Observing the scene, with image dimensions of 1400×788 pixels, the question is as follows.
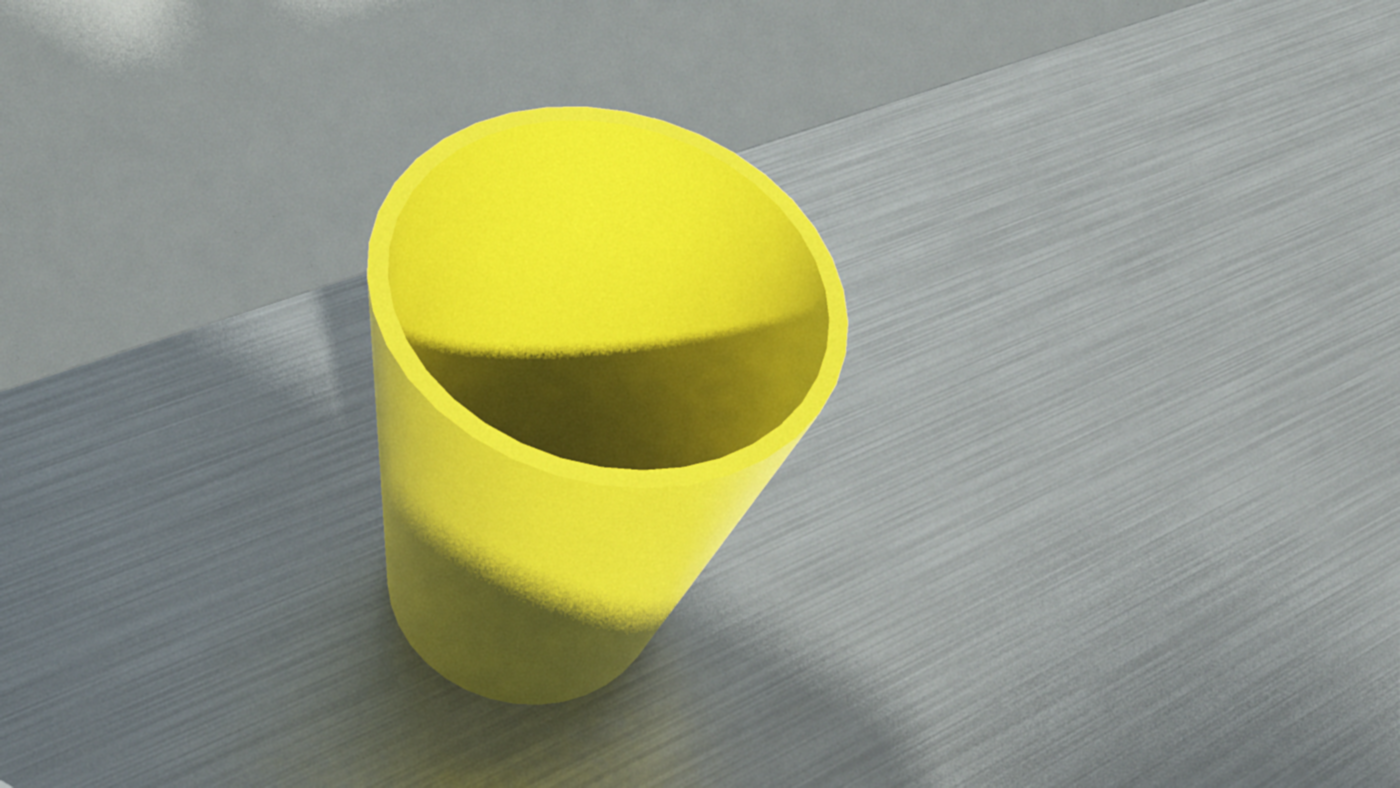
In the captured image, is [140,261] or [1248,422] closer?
[1248,422]

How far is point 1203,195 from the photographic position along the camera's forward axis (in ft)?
1.511

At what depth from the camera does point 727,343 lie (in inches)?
12.49

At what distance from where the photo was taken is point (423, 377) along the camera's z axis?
0.261m

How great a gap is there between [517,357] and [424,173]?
0.060 metres

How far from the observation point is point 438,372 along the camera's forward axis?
32.4 centimetres

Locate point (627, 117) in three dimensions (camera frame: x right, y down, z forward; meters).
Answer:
(-0.012, -0.046, 0.301)

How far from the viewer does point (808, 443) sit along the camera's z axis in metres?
0.385

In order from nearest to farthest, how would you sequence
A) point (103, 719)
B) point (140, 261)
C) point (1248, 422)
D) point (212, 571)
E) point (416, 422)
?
point (416, 422), point (103, 719), point (212, 571), point (1248, 422), point (140, 261)

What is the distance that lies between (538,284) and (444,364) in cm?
2.2

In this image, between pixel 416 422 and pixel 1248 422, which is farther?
pixel 1248 422

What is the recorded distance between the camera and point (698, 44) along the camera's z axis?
156.7cm

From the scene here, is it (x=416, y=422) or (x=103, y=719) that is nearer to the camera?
(x=416, y=422)

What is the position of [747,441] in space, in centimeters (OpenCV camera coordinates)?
(0.8, 0.8, 31.1)

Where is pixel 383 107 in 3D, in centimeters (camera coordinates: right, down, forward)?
(-25.0, -22.6, 144.0)

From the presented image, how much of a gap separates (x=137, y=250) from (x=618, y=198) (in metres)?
1.068

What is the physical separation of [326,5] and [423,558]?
126.7cm

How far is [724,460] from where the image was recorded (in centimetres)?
26.4

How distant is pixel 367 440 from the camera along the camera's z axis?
14.20 inches

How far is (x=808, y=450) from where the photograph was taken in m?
0.384

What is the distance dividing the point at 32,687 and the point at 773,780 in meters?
0.132

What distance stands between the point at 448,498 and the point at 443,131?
3.921ft

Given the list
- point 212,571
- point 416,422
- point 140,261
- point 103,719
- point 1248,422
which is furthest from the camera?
point 140,261
